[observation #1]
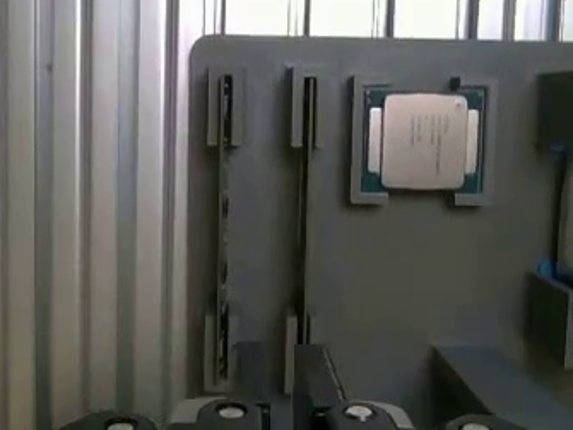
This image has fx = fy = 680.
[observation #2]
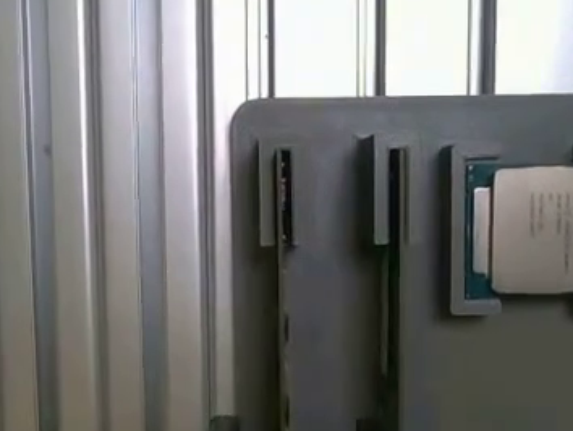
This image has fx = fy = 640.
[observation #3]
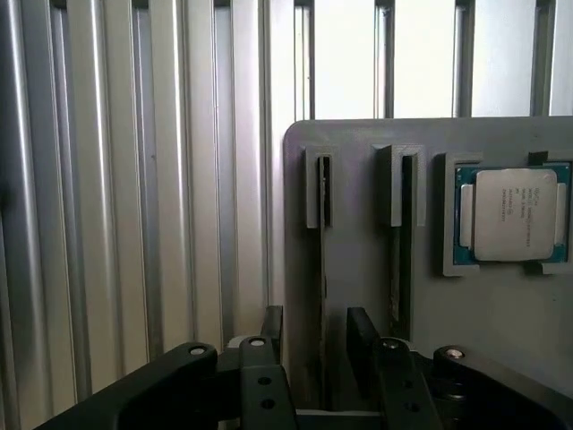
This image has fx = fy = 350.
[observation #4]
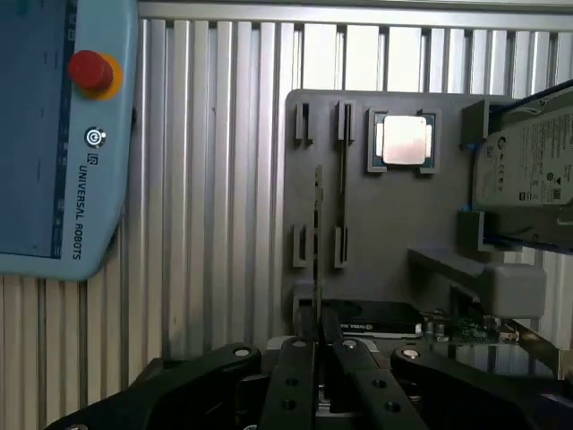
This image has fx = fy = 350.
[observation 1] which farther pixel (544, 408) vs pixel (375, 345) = pixel (375, 345)
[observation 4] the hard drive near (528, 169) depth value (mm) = 248
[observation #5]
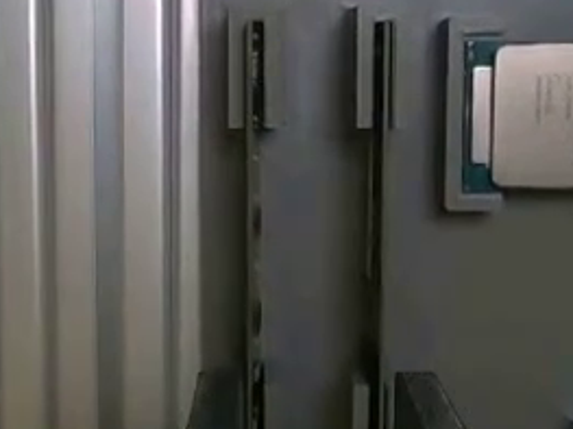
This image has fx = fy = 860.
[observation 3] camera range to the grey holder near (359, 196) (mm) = 173
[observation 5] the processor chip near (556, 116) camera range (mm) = 253
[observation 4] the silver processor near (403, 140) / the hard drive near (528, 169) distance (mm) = 98
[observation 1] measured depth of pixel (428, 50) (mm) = 313
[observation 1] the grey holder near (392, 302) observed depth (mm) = 328
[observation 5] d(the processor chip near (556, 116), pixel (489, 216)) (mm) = 38
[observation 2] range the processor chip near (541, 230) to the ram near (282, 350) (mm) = 95
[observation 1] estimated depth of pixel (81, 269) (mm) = 318
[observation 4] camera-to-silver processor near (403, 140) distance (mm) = 309
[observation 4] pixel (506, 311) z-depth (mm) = 191
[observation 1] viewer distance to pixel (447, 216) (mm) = 324
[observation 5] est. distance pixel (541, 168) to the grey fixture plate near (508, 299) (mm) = 45
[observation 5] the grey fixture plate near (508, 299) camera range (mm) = 275
